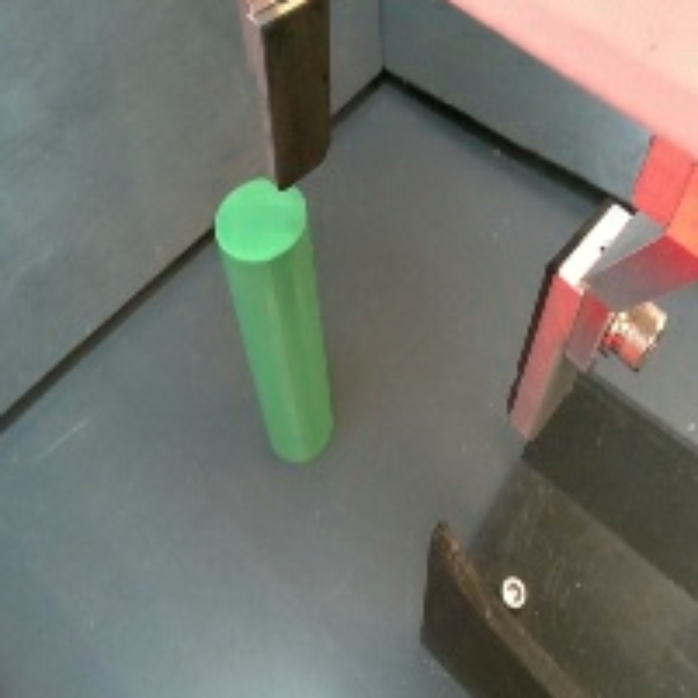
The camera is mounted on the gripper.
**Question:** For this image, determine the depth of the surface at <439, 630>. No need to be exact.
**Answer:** About 19cm.

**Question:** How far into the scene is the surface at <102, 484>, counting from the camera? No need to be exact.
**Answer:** About 26cm.

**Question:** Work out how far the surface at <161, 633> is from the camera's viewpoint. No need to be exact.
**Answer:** About 22cm.

